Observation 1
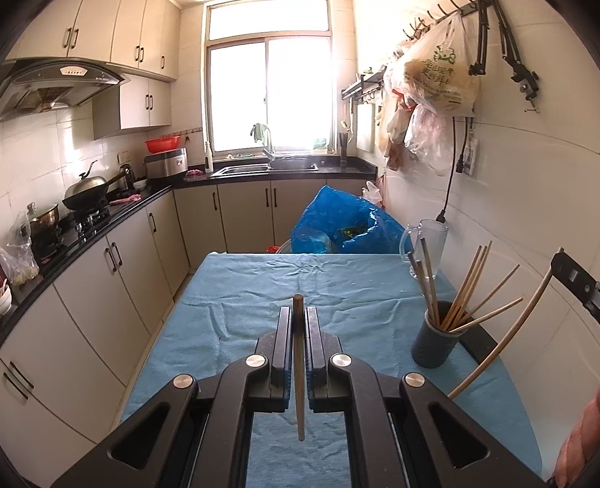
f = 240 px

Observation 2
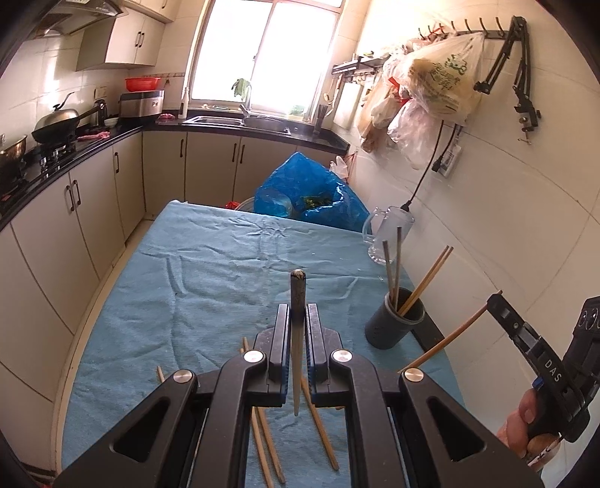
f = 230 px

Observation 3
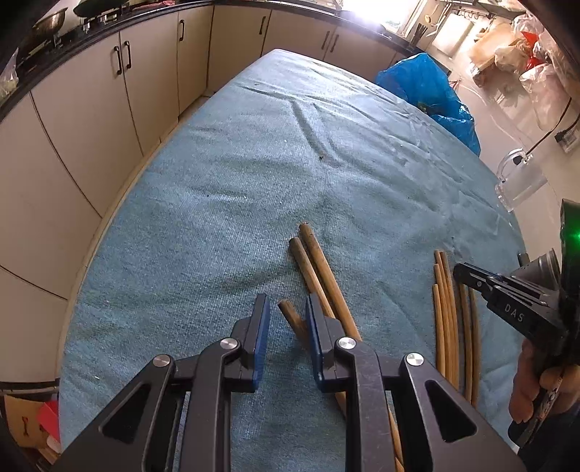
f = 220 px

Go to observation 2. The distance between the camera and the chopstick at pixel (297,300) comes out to 118 mm.
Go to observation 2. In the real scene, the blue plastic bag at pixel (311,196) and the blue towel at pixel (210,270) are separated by 609 mm, point to point.
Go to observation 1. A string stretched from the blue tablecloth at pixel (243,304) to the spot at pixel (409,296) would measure 389 mm.
